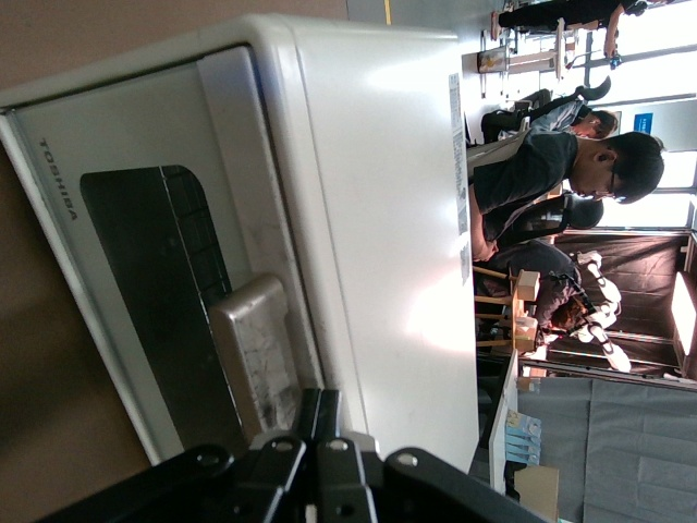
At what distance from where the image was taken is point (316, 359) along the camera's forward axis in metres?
0.16

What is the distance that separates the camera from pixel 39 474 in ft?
0.85

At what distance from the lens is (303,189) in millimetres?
136

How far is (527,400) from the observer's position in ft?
8.03

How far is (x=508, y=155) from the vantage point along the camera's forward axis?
4.729ft

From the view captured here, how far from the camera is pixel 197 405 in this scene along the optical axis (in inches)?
10.33

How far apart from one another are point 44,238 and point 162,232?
0.10 metres

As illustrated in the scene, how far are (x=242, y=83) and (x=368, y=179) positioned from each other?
6.2cm

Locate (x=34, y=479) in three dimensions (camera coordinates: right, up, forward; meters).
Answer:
(-0.197, -0.134, 0.257)

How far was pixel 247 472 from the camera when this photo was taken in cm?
9.7

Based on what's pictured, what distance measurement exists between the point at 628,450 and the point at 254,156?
2840 mm

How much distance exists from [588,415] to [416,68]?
104.74 inches

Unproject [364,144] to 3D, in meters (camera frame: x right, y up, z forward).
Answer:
(0.004, 0.046, 0.165)

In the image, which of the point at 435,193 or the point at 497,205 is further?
the point at 497,205

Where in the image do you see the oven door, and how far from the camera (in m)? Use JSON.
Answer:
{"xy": [163, 283], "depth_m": 0.225}

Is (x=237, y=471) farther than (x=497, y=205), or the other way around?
(x=497, y=205)

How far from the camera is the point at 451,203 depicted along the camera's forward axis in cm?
27.2

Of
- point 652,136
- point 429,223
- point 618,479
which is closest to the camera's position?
point 429,223
